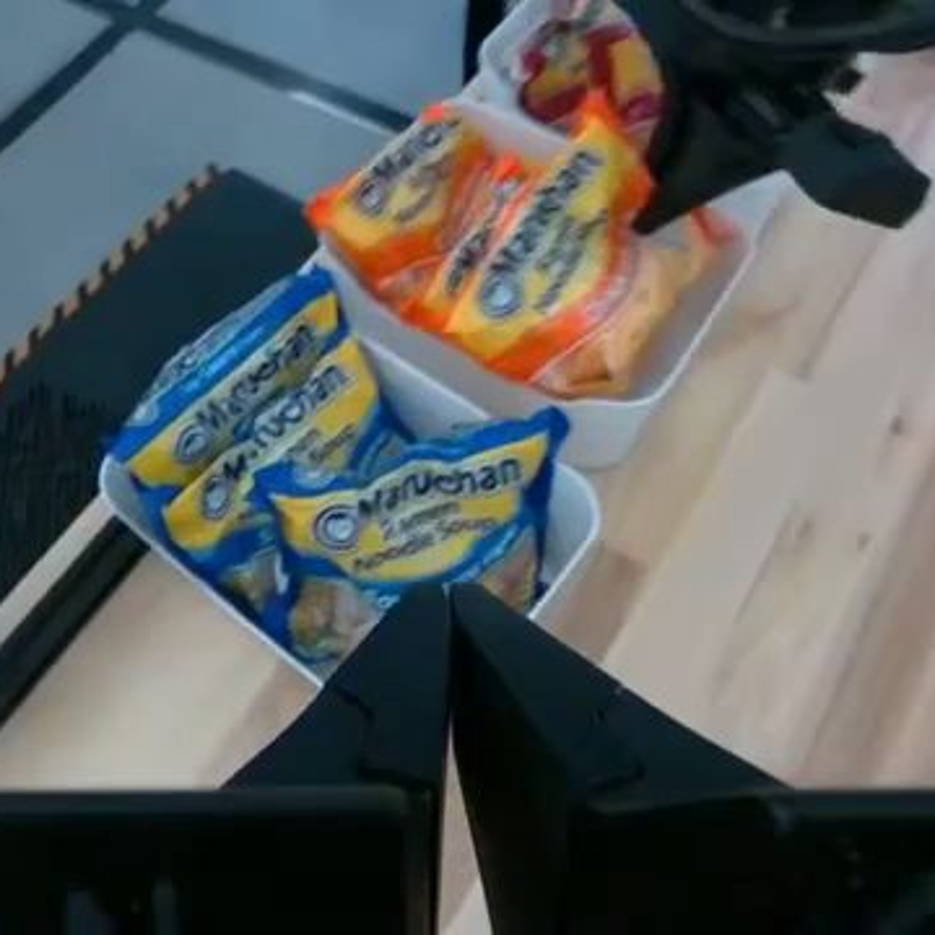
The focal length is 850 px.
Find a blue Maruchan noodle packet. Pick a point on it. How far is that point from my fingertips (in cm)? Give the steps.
Where the fingertips would meet: at (444, 623), depth ≈ 11.0 cm
Blue Maruchan noodle packet: at (263, 346), depth ≈ 39.3 cm
Ahead = object depth − fingertip depth = 39.3 − 11.0 = 28.3 cm
Right of the fingertips ≈ -5.8 cm
Down from the fingertips ≈ -7.9 cm
Straight-line distance = √(ahead² + right² + down²) = √(28.3² + (-5.8)² + (-7.9)²) = 29.9 cm
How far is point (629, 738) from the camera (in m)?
0.066
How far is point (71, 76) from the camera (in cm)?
192.7
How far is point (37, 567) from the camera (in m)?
0.454
